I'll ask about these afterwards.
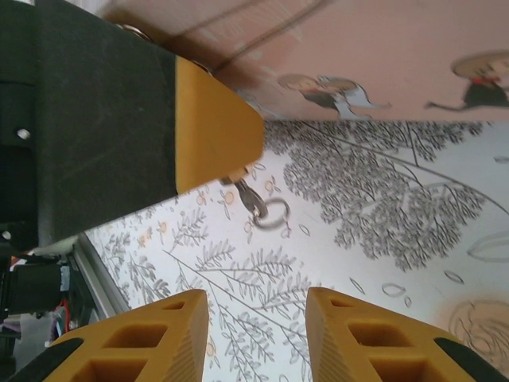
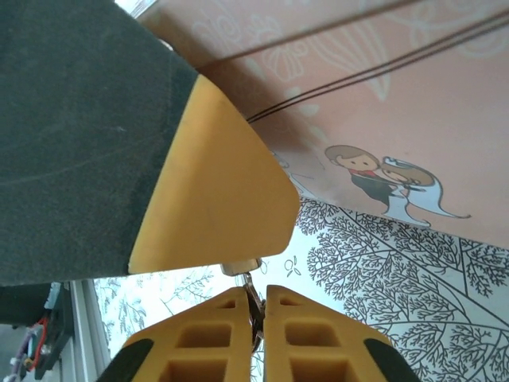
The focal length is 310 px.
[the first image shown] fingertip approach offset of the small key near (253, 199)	4 inches
